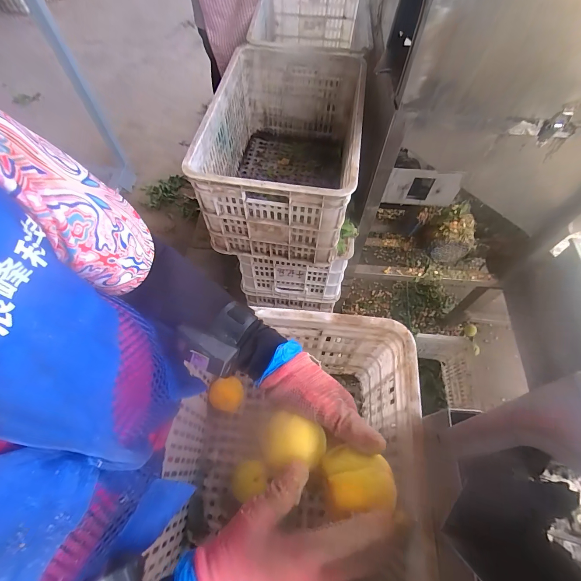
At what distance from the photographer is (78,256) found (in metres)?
0.244

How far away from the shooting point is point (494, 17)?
1.742 ft

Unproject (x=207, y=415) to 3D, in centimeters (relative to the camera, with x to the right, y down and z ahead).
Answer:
(-17.0, 25.5, 64.6)

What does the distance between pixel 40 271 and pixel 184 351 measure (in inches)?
5.68

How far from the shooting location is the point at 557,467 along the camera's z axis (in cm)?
30.2

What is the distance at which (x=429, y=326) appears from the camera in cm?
161.6

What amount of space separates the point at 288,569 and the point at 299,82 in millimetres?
1055

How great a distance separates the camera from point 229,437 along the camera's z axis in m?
0.629

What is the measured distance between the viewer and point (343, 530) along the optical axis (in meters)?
0.251

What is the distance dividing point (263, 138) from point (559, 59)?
781mm

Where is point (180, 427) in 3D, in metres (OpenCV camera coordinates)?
(-0.165, 0.206, 0.476)

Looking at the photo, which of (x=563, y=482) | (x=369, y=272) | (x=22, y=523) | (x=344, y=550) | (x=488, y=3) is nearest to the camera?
(x=22, y=523)

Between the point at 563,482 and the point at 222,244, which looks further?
the point at 222,244

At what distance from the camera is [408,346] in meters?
0.454

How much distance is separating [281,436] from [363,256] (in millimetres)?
1565

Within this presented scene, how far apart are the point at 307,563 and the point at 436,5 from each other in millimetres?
747

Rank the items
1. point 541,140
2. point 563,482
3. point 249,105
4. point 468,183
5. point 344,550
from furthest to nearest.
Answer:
point 249,105
point 468,183
point 541,140
point 563,482
point 344,550

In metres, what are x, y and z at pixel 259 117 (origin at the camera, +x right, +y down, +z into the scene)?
(-0.103, -0.575, 1.043)

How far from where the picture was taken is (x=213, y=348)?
0.308 meters

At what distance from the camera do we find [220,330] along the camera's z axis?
1.110 ft

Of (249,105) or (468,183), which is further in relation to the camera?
(249,105)

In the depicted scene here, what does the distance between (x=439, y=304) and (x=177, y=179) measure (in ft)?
5.646

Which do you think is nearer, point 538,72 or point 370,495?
point 370,495
